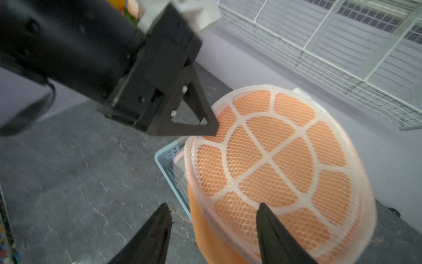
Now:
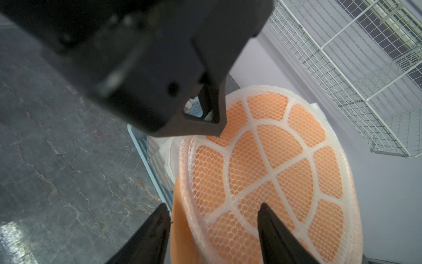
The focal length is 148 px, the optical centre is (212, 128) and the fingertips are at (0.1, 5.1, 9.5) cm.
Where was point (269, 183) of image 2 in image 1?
[267, 164]
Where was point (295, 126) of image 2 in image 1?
[283, 113]
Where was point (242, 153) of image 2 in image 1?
[236, 144]
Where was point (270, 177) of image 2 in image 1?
[266, 159]
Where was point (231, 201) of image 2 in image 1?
[232, 182]
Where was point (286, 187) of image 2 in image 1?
[284, 165]
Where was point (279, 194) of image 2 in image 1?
[277, 172]
